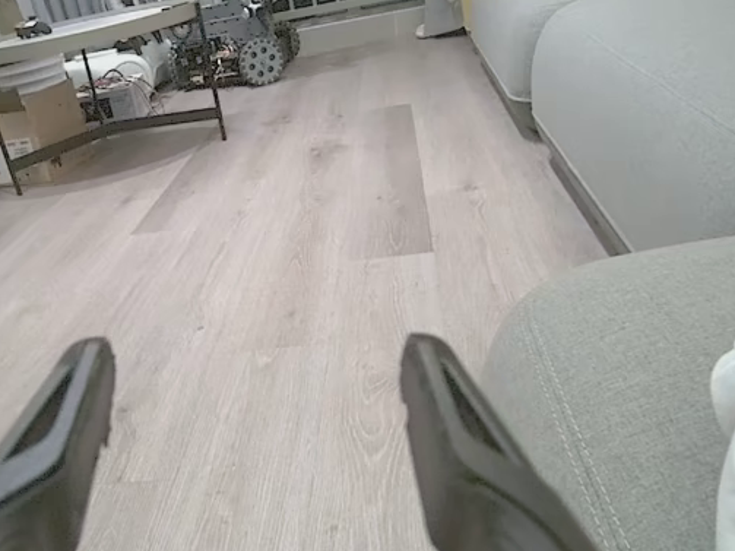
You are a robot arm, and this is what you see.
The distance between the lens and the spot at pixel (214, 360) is 1181 millimeters.
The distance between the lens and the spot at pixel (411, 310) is 1245 millimeters.
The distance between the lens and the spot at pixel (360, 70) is 3139 millimeters.
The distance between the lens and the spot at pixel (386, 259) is 1430 millimeters.
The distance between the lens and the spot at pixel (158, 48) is 3437 millimeters.
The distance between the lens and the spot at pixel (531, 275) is 1298 millimeters.
